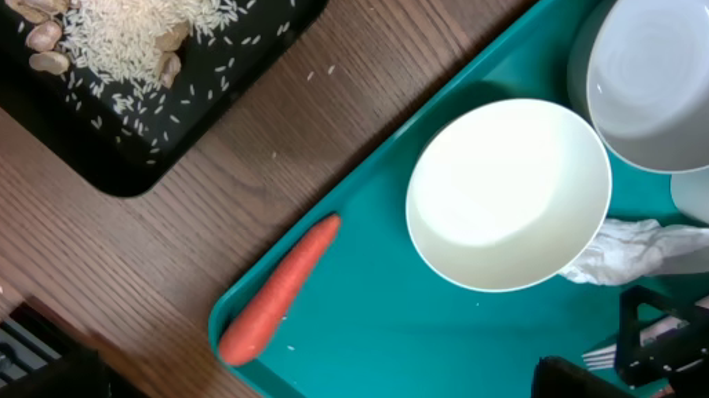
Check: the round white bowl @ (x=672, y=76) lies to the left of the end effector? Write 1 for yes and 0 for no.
0
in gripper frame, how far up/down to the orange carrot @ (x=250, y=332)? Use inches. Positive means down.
5.6
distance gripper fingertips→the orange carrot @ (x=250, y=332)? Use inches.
9.1
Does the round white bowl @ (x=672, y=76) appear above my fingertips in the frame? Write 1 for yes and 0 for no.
1
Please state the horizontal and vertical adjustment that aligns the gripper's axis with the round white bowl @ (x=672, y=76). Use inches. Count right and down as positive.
[8.7, -1.1]
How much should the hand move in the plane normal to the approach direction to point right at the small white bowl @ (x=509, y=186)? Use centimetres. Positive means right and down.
[12.7, 4.3]
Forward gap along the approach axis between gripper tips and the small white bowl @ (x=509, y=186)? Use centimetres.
20.7
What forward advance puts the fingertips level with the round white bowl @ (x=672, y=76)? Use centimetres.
21.7
